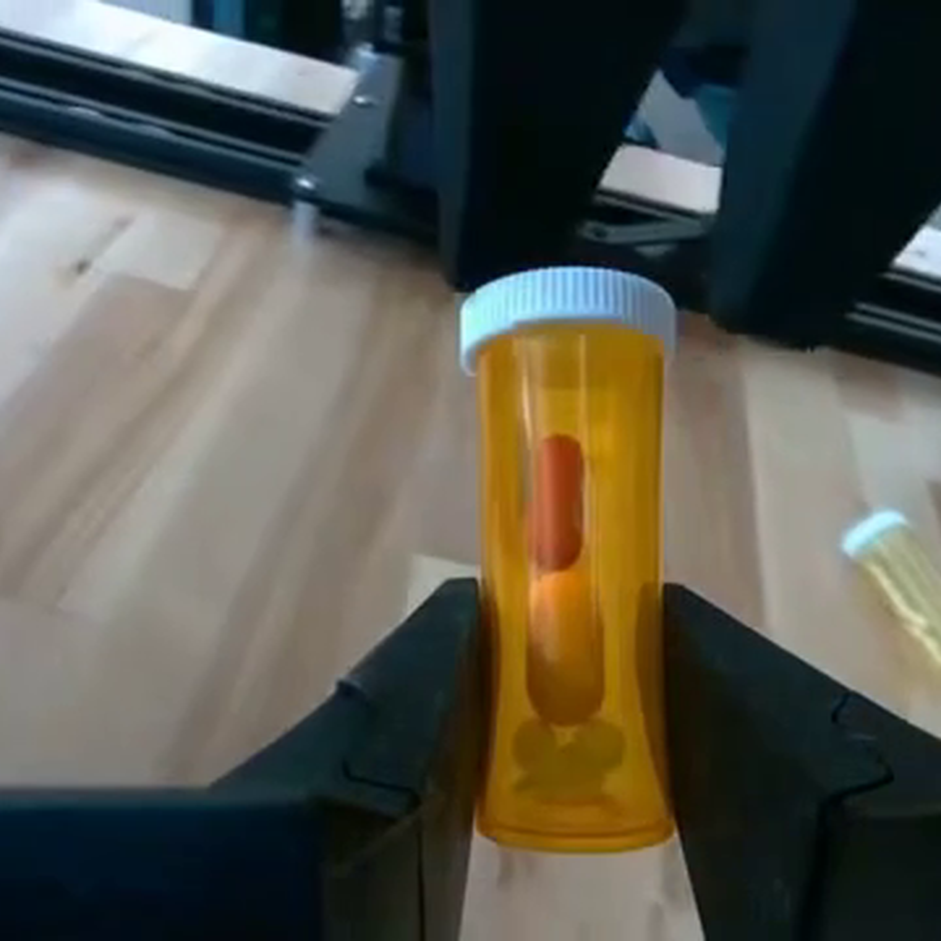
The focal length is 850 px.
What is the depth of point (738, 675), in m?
0.077
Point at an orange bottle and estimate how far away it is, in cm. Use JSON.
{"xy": [568, 328], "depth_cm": 9.5}
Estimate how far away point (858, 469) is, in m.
0.393
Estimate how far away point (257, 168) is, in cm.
43.9
